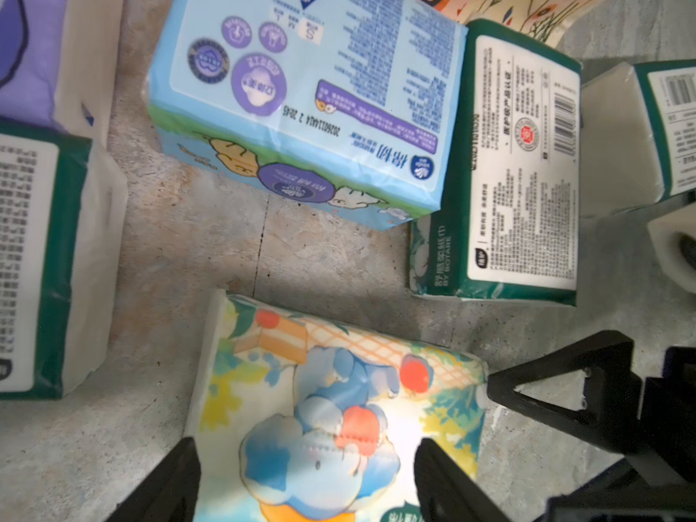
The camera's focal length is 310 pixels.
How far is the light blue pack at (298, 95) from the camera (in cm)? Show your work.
True span ≈ 13.7 cm
Opposite edges: (149, 71), (453, 120)
Span in the image = sqrt((453 - 149)^2 + (120 - 71)^2) = 308 px
Distance from the camera = focal length * true span / span in the image = 310 * 13.7 / 308 = 13.8 cm
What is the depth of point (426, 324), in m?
0.212
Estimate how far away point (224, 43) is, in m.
0.122
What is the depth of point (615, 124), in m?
0.210
